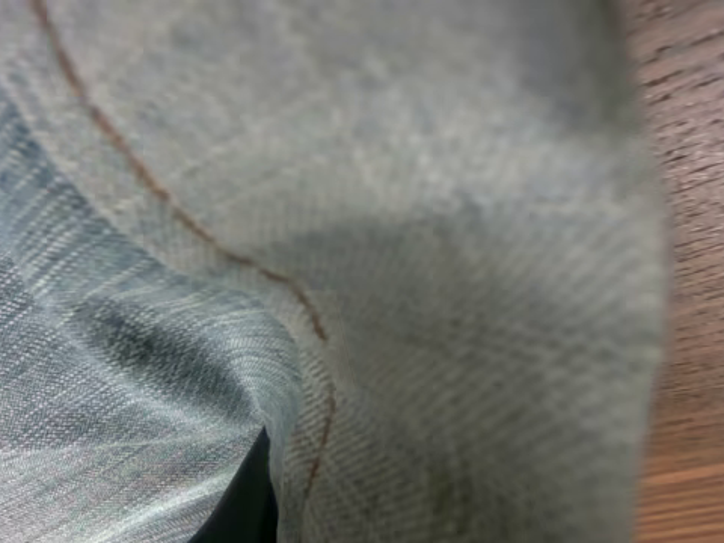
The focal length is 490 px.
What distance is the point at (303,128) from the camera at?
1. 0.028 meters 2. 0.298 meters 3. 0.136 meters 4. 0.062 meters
4
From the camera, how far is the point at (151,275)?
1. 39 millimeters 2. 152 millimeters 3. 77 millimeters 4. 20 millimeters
3
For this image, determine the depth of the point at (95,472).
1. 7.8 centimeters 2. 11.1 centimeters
2
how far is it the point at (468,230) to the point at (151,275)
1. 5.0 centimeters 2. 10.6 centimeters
1
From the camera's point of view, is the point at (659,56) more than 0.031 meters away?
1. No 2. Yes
2
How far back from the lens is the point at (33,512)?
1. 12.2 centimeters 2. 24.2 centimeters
1
